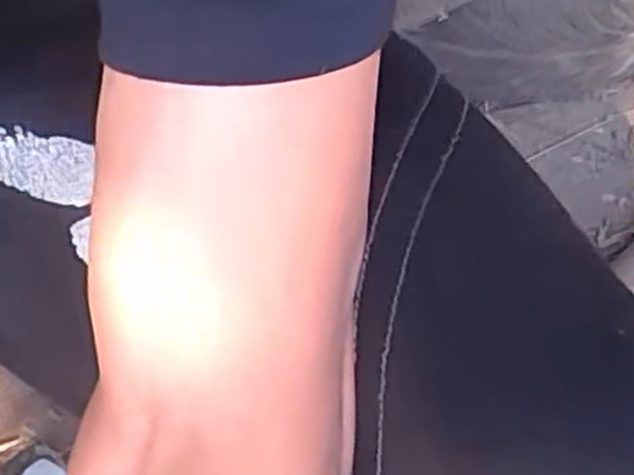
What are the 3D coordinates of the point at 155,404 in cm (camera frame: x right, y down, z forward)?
(-4.1, 4.4, 21.7)

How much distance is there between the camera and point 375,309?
0.231 meters

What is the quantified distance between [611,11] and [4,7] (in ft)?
1.654

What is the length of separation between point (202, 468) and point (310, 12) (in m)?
0.116

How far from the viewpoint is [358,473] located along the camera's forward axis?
0.233 metres

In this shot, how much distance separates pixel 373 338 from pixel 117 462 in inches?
2.99

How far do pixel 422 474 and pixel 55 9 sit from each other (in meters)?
0.239

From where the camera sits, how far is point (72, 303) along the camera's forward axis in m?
0.353

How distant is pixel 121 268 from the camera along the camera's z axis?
8.28 inches

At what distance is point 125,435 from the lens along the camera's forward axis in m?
0.225

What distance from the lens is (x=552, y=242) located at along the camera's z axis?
0.236m

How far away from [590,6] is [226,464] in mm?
591

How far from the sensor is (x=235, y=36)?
0.187m

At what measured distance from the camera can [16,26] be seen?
0.344m

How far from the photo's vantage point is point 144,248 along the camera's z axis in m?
0.205

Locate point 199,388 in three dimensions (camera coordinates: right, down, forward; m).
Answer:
(-0.029, 0.039, 0.211)

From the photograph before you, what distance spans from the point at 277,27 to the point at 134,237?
61 mm

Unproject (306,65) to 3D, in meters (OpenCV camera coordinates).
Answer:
(-0.002, -0.040, 0.194)
